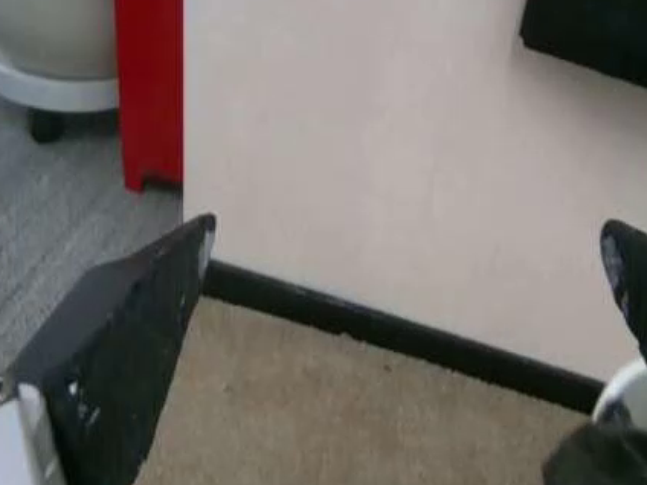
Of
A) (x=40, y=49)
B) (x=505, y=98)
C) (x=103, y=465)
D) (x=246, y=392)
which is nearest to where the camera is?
(x=103, y=465)

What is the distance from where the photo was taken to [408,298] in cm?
73.1

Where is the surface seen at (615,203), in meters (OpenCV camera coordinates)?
(0.373, -0.037, 0.593)

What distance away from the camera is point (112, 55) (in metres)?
0.934

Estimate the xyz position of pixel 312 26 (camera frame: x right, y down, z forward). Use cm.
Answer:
(-1.2, -19.1, 58.1)

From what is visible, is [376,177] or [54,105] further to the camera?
[54,105]

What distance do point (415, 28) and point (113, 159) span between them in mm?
665

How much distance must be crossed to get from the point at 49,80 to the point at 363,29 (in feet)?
2.124

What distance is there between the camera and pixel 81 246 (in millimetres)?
812

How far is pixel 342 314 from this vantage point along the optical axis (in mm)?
767

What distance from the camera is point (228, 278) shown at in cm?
77.4

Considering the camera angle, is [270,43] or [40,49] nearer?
[270,43]

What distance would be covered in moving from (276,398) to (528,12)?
486 mm

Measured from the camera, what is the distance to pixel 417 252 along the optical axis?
0.691 meters

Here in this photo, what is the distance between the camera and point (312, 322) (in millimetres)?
781

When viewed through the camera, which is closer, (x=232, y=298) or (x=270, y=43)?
(x=270, y=43)

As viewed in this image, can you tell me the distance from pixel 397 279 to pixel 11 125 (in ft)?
2.548

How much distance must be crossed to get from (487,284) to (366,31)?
31.9 centimetres

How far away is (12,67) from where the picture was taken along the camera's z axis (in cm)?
92.4

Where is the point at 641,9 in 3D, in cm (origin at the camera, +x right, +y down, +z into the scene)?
(32.4, -17.7, 46.8)

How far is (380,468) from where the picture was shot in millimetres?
655

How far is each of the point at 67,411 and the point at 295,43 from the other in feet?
1.819

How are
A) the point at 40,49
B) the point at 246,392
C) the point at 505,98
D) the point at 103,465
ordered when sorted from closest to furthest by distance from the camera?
the point at 103,465 < the point at 505,98 < the point at 246,392 < the point at 40,49
